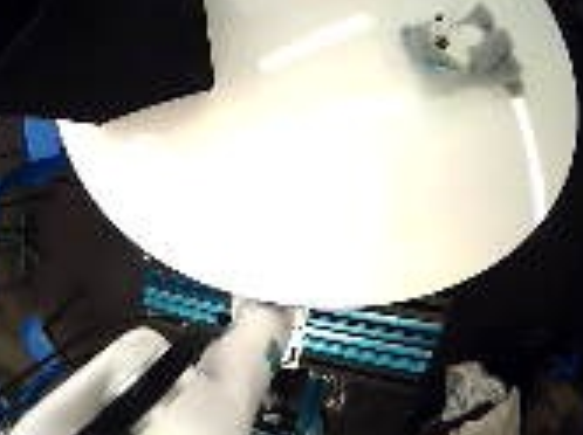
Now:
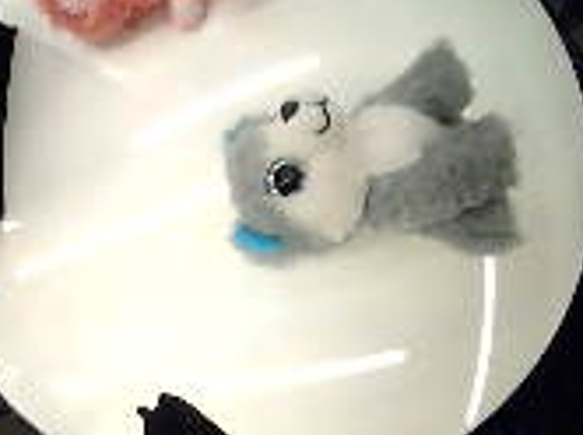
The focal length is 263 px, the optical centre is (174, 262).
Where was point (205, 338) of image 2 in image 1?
[401, 141]
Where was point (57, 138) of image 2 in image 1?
[273, 30]
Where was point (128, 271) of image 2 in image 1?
[345, 105]
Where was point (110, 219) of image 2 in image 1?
[329, 75]
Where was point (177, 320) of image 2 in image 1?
[382, 132]
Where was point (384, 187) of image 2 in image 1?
[470, 52]
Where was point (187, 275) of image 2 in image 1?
[386, 103]
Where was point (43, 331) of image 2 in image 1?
[255, 171]
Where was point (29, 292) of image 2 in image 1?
[242, 141]
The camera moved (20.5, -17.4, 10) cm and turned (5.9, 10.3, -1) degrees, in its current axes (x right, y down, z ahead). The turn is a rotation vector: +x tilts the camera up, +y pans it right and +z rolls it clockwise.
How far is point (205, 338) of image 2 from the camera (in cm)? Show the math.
Same point in image 1: (401, 141)
Lens distortion: too large to triangulate
Estimated depth ≈ 19.6 cm
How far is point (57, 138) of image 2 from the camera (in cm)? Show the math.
Same point in image 1: (273, 30)
Lens distortion: too large to triangulate
Estimated depth ≈ 23.3 cm
